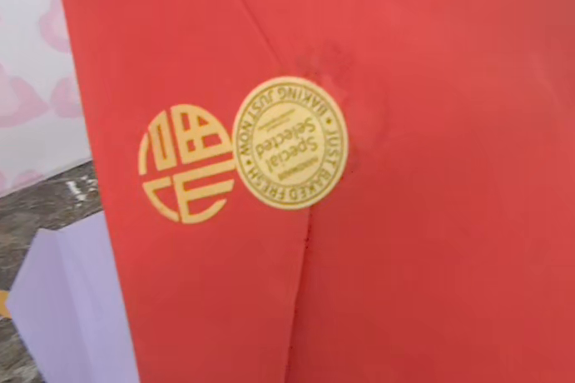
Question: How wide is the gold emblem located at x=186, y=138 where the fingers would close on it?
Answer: Around 0.022 metres across.

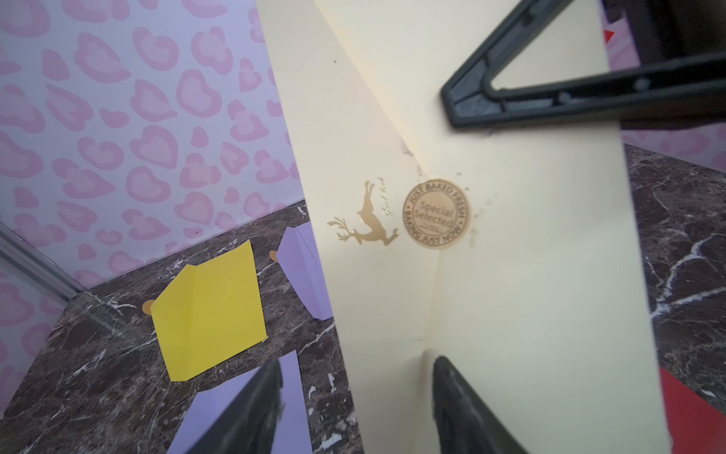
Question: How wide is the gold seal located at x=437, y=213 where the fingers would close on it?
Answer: Around 0.024 metres across.

